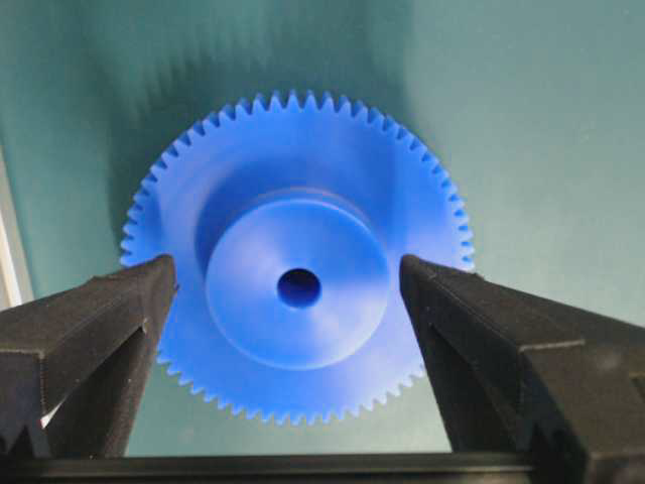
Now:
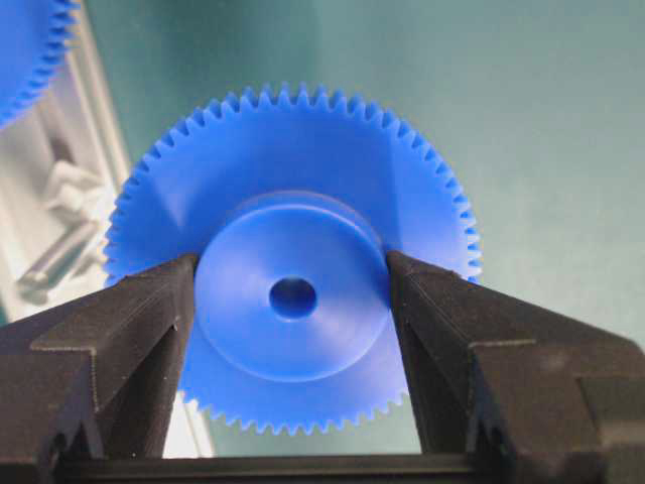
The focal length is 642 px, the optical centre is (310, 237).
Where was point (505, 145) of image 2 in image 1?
[537, 149]
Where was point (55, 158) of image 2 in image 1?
out of view
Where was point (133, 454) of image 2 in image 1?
on the gripper
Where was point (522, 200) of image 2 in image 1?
[550, 230]
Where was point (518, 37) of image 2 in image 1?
out of view
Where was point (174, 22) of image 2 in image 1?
out of view
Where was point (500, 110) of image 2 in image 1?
[537, 97]
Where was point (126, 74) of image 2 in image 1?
out of view
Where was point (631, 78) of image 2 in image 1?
out of view
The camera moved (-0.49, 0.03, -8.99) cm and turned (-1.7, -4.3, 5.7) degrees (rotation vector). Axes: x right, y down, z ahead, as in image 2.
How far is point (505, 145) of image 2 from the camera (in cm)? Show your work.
Match in image 1: (537, 149)
Lens distortion: small
Without the rotation = (537, 149) rotated by (1.7, 4.3, -5.7) degrees = (583, 101)
Shift in x = 583 - 505 = 78 px
Pixels from centre = 583 - 310 = 273 px
Depth = (focal length × move right - pixels from centre × move ahead) / shift = (642 × (-0.49) - 273 × (-8.99)) / 78 = (-314.58 - (-2454.27)) / 78 = 2139.69 / 78 = 27.4 cm
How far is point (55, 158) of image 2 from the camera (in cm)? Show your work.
Match in image 1: out of view, so can't triangulate
Depth by eye ≈ 25.0 cm
